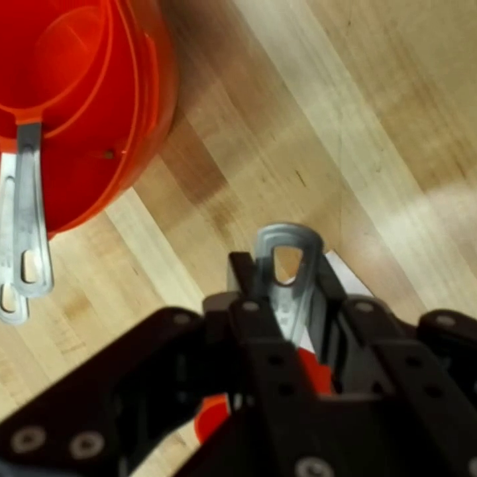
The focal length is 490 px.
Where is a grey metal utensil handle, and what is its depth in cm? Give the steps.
Position in the image: (30, 217)
Endpoints: (33, 123), (33, 297)
Size in the image = 297 - 123 = 174 px
Actual size ≈ 7.4 cm
Distance = focal length × actual size / size in the image = 490 × 7.4 / 174 = 20.8 cm
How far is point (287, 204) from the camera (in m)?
0.254
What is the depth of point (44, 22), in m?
0.252
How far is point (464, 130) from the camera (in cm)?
21.2
